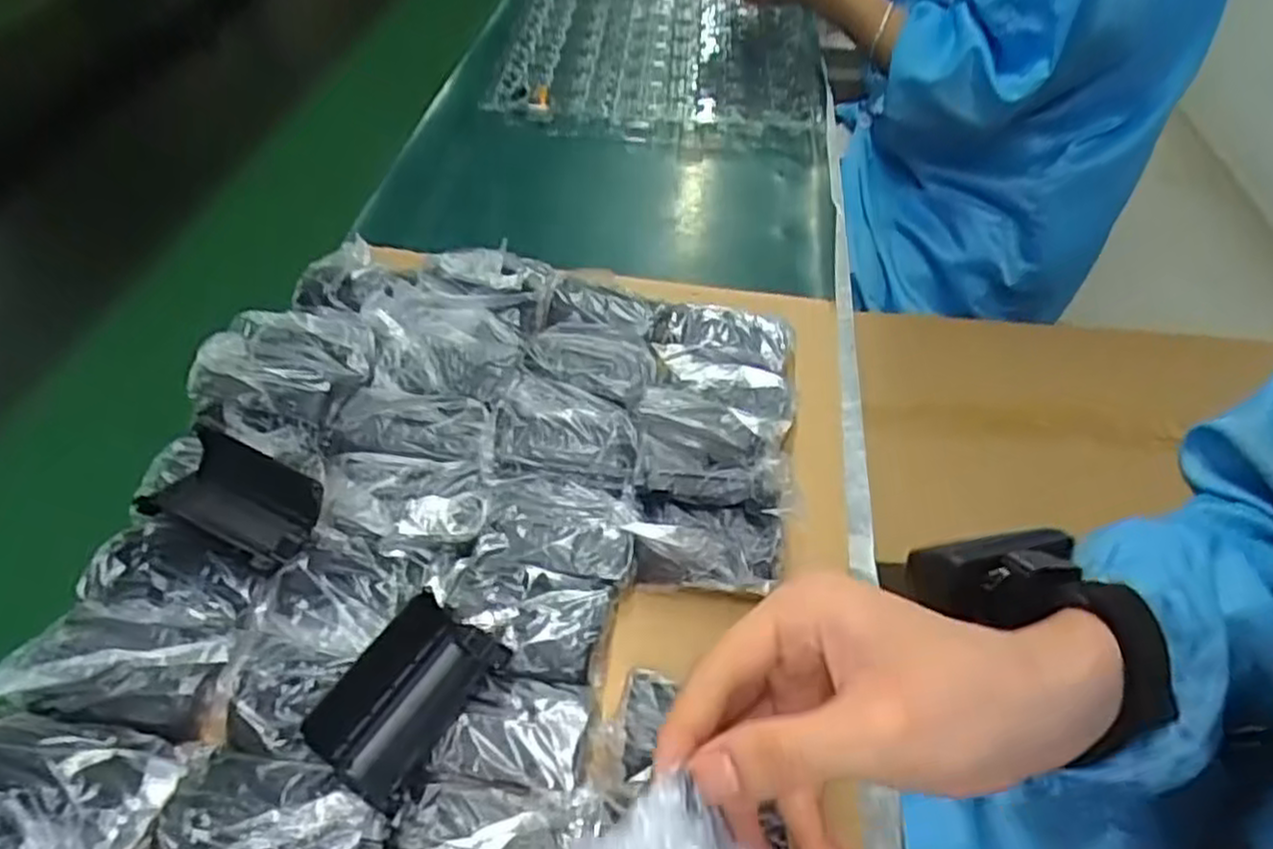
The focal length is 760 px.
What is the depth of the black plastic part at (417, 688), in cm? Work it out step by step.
Opposite edges: (475, 627), (350, 790)
True size ≈ 8.0 cm
Size in pixels = √((475 - 350)² + (790 - 627)²) = 205 px
Distance from the camera = focal length × true size / size in pixels = 760 × 8.0 / 205 = 29.7 cm
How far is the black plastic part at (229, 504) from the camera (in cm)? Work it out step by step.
Opposite edges: (141, 495), (291, 559)
True size ≈ 7.5 cm
Size in pixels = √((291 - 141)² + (559 - 495)²) = 163 px
Distance from the camera = focal length × true size / size in pixels = 760 × 7.5 / 163 = 35.0 cm
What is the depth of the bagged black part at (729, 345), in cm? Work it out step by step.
Opposite edges: (648, 326), (793, 352)
True size ≈ 8.6 cm
Size in pixels = √((793 - 648)² + (352 - 326)²) = 147 px
Distance from the camera = focal length × true size / size in pixels = 760 × 8.6 / 147 = 44.5 cm
